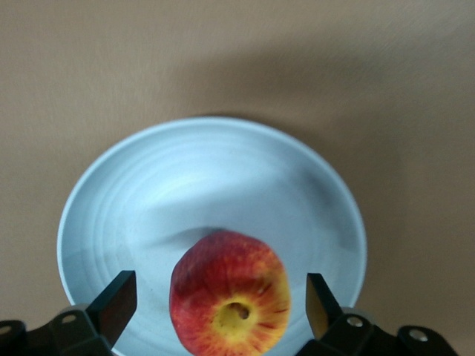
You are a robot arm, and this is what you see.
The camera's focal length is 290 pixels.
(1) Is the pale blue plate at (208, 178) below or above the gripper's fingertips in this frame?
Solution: above
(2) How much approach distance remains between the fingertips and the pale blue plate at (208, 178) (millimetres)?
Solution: 31
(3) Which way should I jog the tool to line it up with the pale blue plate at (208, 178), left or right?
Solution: left
